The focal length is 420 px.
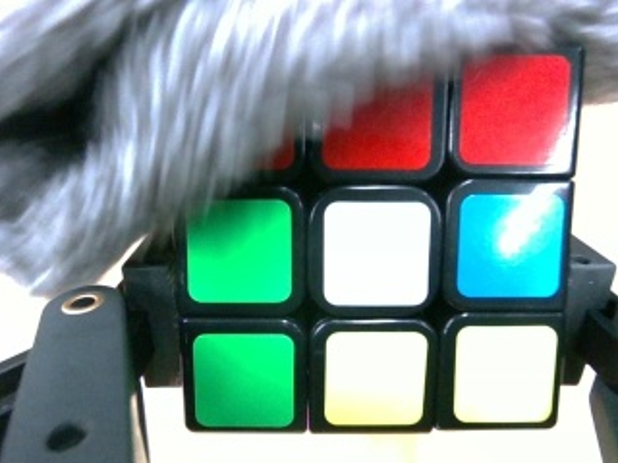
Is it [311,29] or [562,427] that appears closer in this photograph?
[311,29]

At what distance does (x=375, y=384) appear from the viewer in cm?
7.8

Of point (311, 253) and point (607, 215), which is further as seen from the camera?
point (607, 215)

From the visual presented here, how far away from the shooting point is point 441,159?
71 mm

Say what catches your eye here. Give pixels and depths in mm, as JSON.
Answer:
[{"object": "puzzle cube", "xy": [379, 261], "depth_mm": 74}]

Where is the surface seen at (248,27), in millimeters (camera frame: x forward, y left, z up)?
(71, 10, 35)

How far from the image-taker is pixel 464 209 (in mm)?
72

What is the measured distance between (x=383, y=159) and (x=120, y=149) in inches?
1.87

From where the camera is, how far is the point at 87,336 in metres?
0.065

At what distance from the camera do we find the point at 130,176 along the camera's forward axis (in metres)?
0.078

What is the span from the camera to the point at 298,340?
0.077 metres

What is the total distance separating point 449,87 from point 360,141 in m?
0.017

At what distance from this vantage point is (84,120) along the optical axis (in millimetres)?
79

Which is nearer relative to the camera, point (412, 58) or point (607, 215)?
point (412, 58)

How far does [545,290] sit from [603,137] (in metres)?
0.161

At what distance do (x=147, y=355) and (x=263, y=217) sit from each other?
0.035m

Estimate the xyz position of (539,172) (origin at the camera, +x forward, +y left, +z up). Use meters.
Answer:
(0.071, -0.040, 0.010)

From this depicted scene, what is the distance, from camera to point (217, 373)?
0.079 meters
